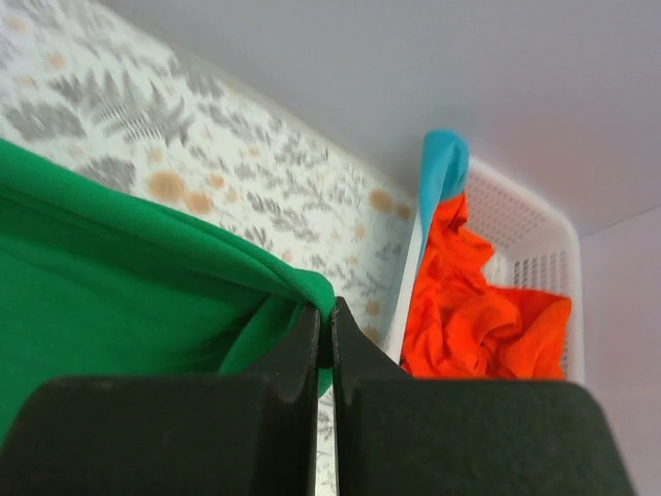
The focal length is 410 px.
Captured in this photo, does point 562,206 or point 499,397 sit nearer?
point 499,397

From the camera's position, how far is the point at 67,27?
48.3 centimetres

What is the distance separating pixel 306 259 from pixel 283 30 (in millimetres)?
284

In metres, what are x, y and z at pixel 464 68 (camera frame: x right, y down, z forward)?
(0.153, -0.211, 0.462)

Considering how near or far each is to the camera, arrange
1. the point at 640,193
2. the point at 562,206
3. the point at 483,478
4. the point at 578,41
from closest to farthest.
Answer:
1. the point at 483,478
2. the point at 578,41
3. the point at 640,193
4. the point at 562,206

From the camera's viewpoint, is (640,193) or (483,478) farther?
(640,193)

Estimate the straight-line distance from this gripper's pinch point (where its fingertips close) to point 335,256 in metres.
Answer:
0.377

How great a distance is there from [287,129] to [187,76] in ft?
0.479

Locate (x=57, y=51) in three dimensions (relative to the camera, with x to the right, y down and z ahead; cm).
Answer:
(-31.9, -23.5, 46.7)

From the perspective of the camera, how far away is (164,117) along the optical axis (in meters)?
0.495

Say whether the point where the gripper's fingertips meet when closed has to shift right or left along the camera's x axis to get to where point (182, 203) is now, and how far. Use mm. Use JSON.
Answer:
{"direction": "left", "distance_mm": 170}

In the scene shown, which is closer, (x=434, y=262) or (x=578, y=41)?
(x=578, y=41)

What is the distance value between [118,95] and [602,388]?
67.0 centimetres

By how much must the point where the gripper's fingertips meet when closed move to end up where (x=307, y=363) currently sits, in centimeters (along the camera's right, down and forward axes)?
(-0.4, 0.4, -6.4)

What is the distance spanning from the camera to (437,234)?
523 mm

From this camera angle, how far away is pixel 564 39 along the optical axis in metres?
0.405

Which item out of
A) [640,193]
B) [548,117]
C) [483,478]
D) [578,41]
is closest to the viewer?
[483,478]

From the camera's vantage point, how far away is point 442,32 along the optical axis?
1.438 feet

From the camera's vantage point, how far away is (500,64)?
1.462ft

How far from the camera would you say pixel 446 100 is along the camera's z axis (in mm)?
502

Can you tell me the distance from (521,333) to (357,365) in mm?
467

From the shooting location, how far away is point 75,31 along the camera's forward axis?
486 millimetres

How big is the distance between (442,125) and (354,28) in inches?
6.49

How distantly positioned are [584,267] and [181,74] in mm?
619

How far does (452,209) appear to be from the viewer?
543mm

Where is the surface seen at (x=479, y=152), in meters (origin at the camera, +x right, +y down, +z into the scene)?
(0.201, -0.135, 0.546)

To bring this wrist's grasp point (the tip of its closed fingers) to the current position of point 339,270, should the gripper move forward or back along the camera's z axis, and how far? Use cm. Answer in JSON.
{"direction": "forward", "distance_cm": 37.2}
